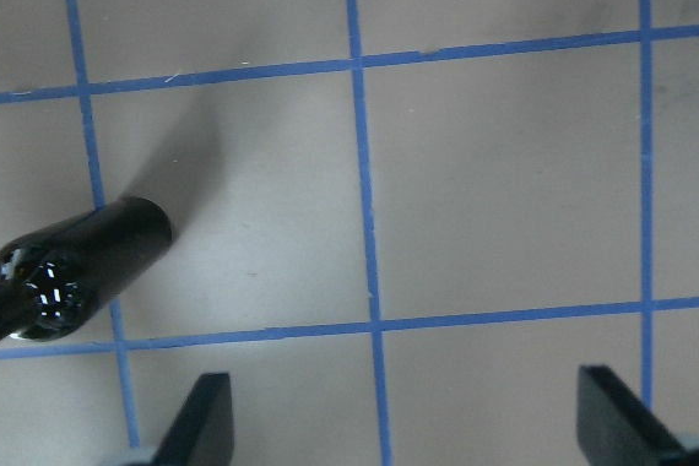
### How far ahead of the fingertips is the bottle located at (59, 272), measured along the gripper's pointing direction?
19.2 centimetres

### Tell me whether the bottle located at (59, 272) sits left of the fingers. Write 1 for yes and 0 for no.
1

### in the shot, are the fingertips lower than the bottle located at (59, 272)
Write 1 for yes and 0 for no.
1

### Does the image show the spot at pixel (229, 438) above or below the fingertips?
below

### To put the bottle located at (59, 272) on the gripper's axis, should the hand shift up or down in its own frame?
down

